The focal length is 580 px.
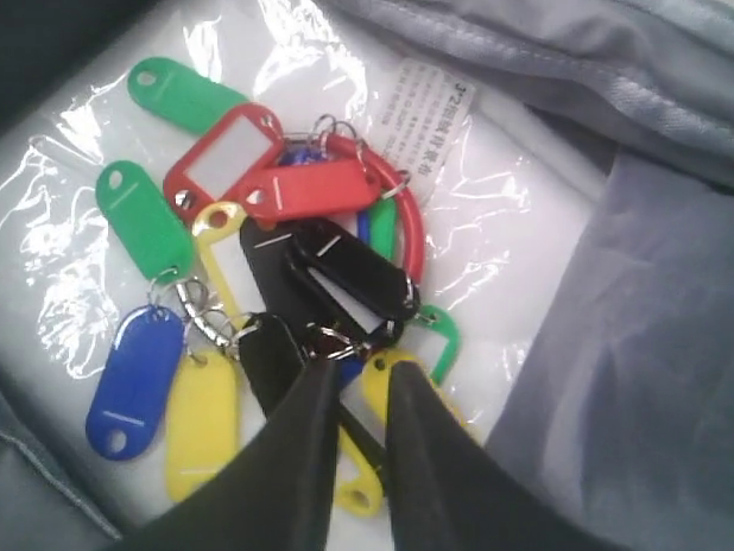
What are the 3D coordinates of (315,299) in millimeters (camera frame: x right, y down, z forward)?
(-16, 7, 180)

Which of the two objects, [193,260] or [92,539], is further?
[193,260]

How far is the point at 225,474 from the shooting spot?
0.076 m

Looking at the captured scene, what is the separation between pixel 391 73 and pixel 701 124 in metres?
0.100

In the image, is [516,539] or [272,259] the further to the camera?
[272,259]

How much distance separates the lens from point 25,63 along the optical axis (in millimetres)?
206

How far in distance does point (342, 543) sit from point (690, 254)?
0.132 metres

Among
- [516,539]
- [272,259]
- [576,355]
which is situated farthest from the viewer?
[272,259]

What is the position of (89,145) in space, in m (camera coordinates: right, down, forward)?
(-0.099, -0.046, 0.208)

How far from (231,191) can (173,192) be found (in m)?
0.019

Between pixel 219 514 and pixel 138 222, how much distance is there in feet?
0.482

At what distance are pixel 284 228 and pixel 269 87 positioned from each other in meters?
0.059

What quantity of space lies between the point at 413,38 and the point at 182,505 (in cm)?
15.6

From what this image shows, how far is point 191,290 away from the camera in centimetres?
19.5

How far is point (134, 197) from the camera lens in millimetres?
195

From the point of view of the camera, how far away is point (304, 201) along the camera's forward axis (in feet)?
0.620

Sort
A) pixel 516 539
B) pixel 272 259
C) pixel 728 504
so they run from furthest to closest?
1. pixel 272 259
2. pixel 728 504
3. pixel 516 539

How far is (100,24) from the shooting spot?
0.212 meters

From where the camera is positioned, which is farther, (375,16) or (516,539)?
(375,16)

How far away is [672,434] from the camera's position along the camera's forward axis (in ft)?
0.410

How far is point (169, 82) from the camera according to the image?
206 millimetres

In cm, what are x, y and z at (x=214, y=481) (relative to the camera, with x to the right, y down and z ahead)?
(-1.9, 2.6, 7.5)

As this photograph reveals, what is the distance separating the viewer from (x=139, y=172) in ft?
0.647
